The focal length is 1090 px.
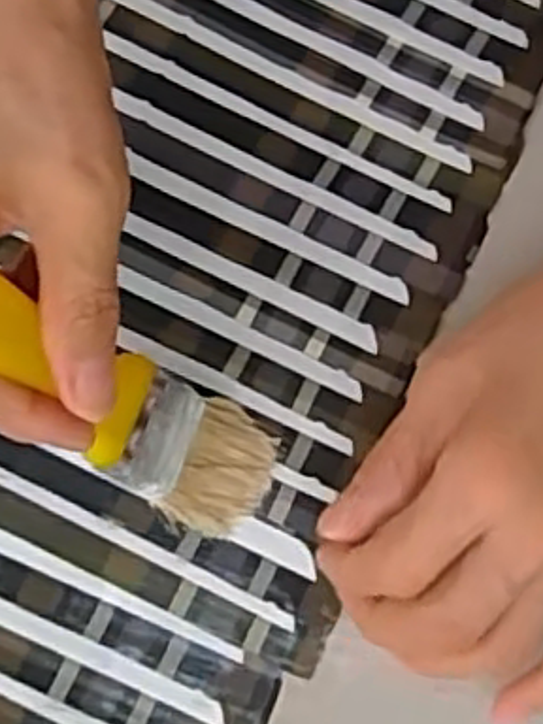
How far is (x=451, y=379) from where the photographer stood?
0.332 m

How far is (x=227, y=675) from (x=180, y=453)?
0.074m

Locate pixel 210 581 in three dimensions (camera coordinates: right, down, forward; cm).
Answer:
(-1.9, 7.1, 38.6)

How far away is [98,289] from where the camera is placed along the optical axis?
0.986 feet

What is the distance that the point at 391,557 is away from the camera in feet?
1.059

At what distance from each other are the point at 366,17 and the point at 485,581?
0.680 ft

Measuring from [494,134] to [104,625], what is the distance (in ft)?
0.704

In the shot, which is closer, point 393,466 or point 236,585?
point 393,466

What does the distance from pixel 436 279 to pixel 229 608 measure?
0.130 meters

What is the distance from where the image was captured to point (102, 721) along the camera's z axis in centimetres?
38.5

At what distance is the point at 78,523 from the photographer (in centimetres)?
39.4

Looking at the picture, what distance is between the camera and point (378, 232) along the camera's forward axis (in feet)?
1.271

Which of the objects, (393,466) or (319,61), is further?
(319,61)

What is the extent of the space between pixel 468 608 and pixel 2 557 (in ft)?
0.535

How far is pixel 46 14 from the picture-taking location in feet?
0.958

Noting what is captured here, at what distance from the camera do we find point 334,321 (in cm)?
38.7

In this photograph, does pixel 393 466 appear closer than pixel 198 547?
Yes

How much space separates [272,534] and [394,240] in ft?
0.356

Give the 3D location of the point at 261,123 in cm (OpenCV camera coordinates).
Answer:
(-0.4, -8.8, 39.8)

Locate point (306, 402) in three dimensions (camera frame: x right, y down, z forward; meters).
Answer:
(0.013, 0.013, 0.387)

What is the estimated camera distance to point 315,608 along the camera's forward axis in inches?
15.07
